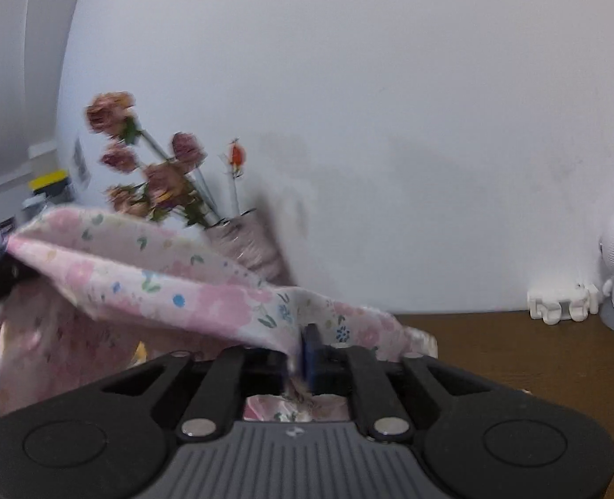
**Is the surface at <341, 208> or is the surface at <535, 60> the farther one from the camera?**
The surface at <341, 208>

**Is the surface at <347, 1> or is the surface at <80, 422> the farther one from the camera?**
The surface at <347, 1>

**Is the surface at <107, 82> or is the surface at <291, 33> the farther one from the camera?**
The surface at <107, 82>

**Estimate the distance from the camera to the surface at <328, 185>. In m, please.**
0.582m

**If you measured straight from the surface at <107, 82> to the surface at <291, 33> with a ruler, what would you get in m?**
1.097m

